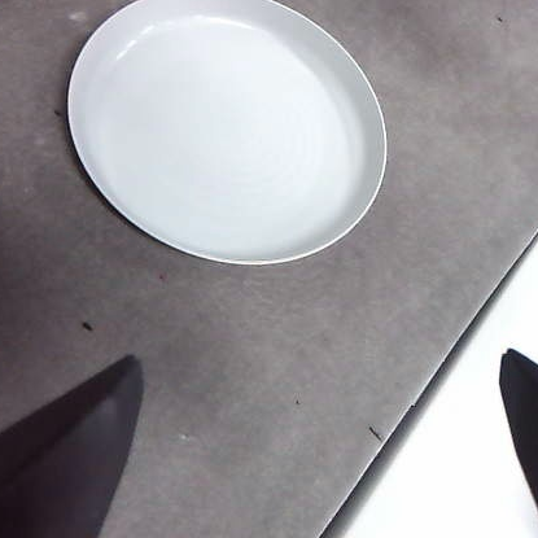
Q1. Say the move that gets the fingers lined up with the plate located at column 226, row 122.
(A) left 0.06 m, up 0.01 m
(B) right 0.06 m, up 0.01 m
A1. A

Q2. How far forward of the tool tip is the plate, along the tool axis?
(A) 0.25 m
(B) 0.46 m
A2. A

